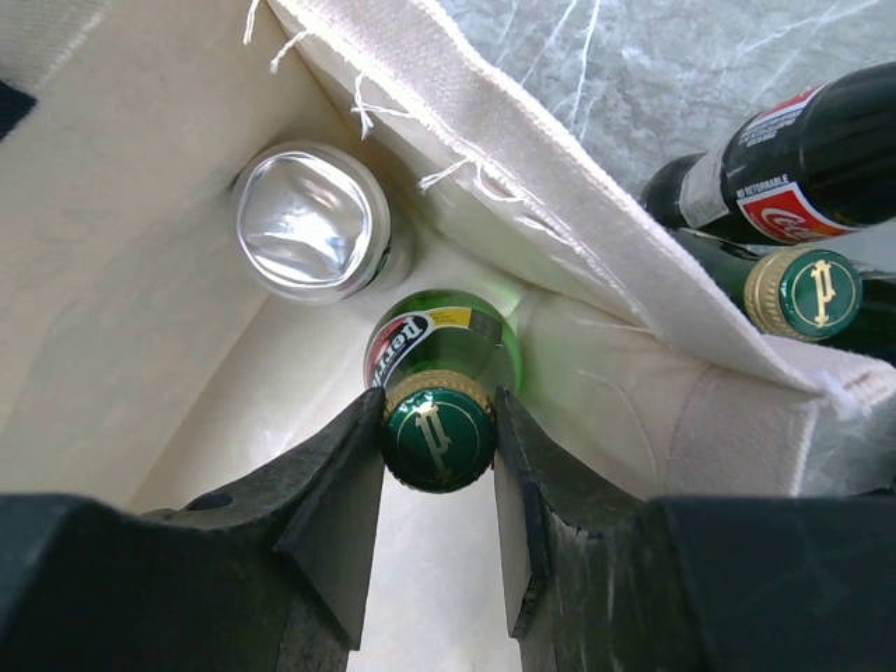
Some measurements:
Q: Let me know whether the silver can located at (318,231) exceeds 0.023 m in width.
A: yes
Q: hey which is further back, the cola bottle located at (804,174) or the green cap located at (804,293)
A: cola bottle
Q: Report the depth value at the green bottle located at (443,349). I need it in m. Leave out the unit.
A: 0.180
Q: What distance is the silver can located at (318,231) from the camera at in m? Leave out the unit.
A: 0.183
